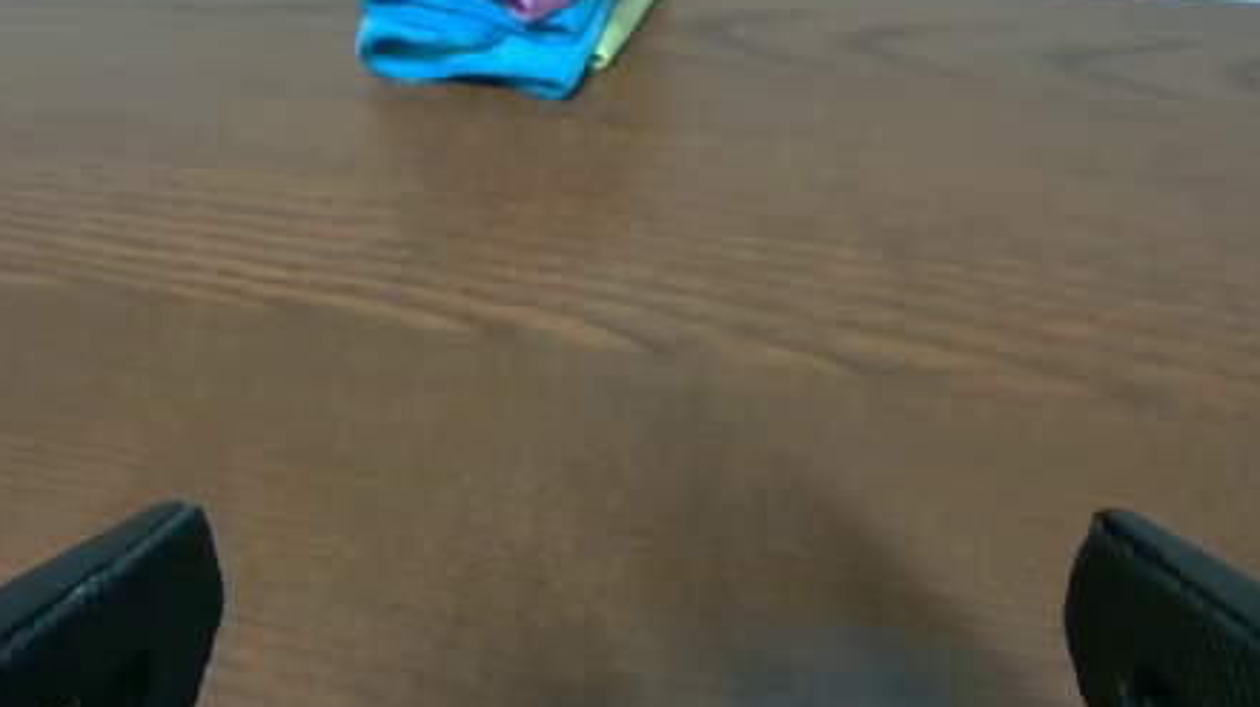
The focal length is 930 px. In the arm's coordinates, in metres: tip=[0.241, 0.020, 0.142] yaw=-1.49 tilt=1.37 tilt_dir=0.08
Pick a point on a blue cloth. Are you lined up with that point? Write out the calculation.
Blue cloth: pixel (442, 35)
Going straight down, the gripper lands: below the image
Error right in the image ≈ -0.092 m
Error up in the image ≈ 0.359 m
Image right, in the arm's axes = (cos(yaw), sin(yaw)) = (cos(-1.49), sin(-1.49)) = (0.081, -0.997)
Image up, in the arm's axes = (-sin(yaw), cos(yaw)) = (0.997, 0.081)
Move = error right × image right + error up × image up = -0.092 × (0.081, -0.997) + 0.359 × (0.997, 0.081) = (0.350, 0.121) m
Target = tip + move = (0.241, 0.020) + (0.350, 0.121) = (0.591, 0.141) m
Length of the move = √(0.350² + 0.121²) = 0.370 m
Lined up (within 0.02 m)? 0.370 ≥ 0.02, so no
